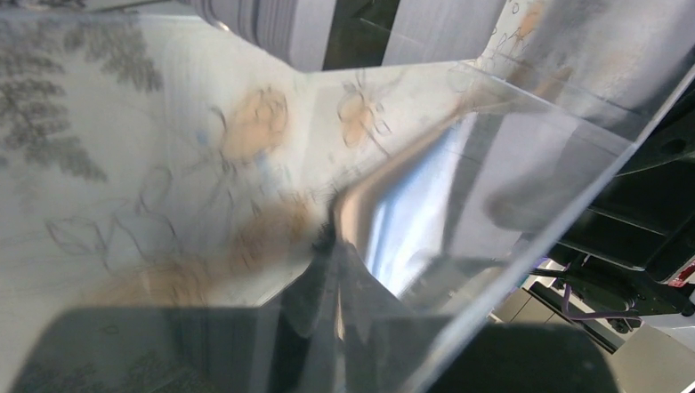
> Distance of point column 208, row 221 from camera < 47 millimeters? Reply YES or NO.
NO
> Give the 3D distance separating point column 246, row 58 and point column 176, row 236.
44 millimeters
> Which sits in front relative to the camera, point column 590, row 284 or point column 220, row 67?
Point column 220, row 67
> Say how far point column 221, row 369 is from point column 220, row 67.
59 millimeters
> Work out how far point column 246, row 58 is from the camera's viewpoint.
76 millimeters
